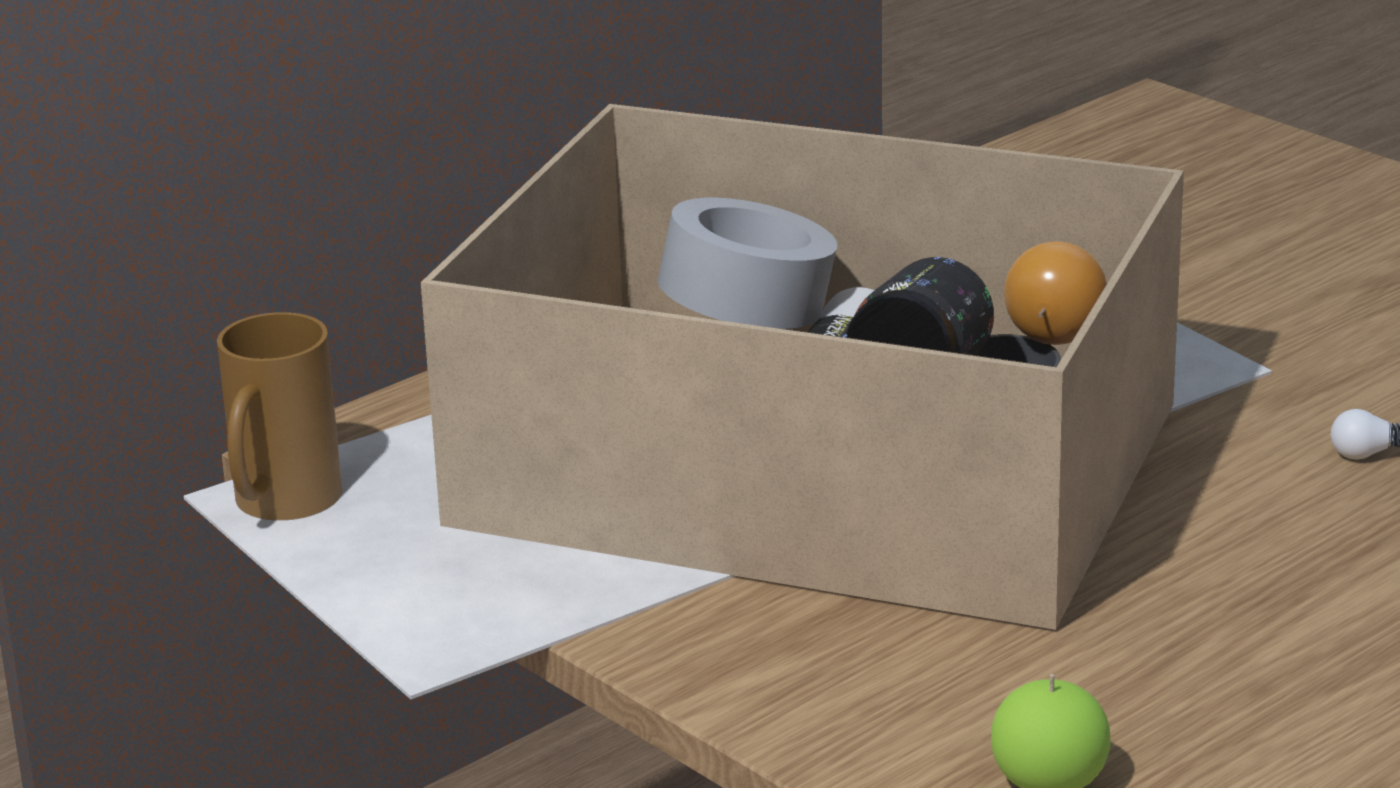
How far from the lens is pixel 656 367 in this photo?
1.840m

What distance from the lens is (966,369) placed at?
176.4cm

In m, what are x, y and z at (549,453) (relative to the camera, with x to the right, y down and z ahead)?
(-0.092, 0.036, 1.897)

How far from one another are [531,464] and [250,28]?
0.608 metres

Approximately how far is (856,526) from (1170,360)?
0.310m

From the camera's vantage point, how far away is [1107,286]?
72.44 inches

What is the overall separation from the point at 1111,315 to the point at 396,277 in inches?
33.77

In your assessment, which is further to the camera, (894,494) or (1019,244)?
(1019,244)

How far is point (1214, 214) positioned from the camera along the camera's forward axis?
2.346 m

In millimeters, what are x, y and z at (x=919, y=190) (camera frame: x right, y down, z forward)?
(146, -136, 2060)

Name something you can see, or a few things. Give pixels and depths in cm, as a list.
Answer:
- jar [928, 309]: 183.5 cm
- mug [280, 415]: 193.1 cm

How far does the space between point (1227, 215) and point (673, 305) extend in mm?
459

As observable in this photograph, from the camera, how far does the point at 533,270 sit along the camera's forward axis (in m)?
2.025

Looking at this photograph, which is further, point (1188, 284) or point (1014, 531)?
point (1188, 284)

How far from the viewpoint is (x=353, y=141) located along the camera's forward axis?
97.07 inches

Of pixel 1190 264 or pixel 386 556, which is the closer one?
pixel 386 556

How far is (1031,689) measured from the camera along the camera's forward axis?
5.455ft

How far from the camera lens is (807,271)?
2.002 metres
